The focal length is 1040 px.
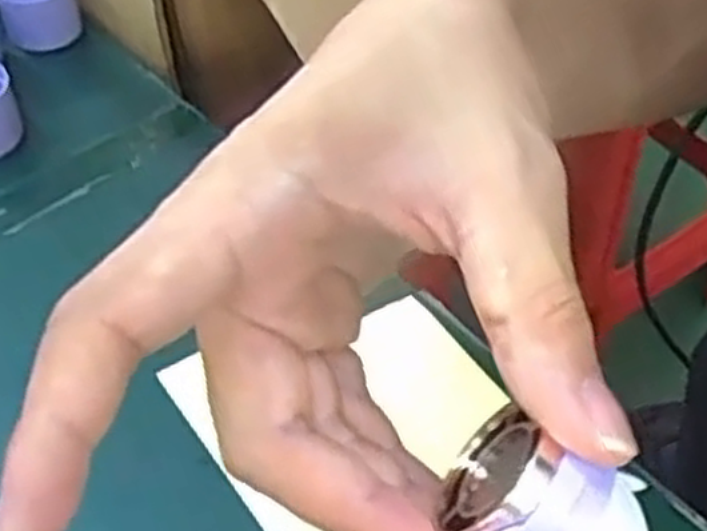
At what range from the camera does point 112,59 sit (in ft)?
1.819

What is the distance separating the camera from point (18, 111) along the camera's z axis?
501mm

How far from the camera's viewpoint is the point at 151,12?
0.528 m

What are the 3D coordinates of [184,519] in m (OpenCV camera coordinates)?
(-0.060, 0.091, 0.361)

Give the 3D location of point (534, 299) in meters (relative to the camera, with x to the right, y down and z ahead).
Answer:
(0.036, 0.007, 0.210)

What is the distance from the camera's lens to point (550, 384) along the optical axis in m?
0.205

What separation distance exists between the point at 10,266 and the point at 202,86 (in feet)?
0.531

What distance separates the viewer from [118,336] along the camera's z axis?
0.194 meters

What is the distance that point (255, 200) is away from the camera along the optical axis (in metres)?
0.201

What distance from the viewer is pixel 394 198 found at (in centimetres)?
21.7

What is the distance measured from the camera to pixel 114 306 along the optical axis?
0.194 metres

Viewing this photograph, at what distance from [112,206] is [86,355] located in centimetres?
29.6

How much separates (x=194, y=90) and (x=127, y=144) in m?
0.075

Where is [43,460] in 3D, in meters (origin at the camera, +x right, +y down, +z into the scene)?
(-0.058, 0.037, 0.189)

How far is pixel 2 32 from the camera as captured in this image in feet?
1.831
